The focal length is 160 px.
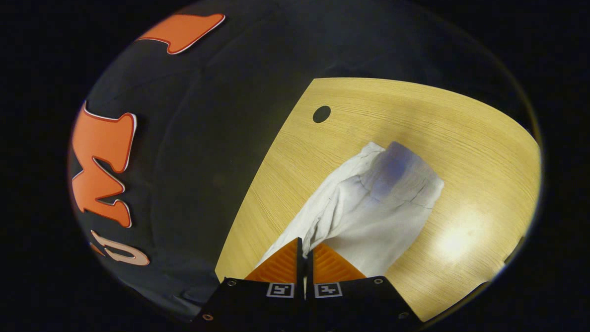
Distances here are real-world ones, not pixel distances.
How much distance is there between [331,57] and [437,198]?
587 mm

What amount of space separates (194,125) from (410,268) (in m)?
0.539

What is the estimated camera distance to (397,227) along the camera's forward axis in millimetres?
161

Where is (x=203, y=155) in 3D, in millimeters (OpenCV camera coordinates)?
(-249, -35, 380)

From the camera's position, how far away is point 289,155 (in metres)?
0.440

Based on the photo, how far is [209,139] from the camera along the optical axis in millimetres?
376

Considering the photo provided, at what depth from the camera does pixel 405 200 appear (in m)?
0.173

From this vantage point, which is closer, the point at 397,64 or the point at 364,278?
the point at 364,278

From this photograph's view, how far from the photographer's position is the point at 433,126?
0.184 meters

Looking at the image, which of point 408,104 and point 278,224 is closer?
point 408,104

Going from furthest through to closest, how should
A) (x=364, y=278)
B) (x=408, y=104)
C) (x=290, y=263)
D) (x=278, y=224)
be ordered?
1. (x=278, y=224)
2. (x=408, y=104)
3. (x=290, y=263)
4. (x=364, y=278)

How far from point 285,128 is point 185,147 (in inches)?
12.26

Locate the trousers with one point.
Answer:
[375,207]

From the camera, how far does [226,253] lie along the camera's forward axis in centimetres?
55.8

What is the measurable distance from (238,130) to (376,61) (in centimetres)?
57.3

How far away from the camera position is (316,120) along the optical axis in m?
0.410

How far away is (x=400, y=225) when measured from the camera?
16.2 centimetres

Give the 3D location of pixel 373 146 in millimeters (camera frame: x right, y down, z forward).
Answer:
(136, -39, 253)
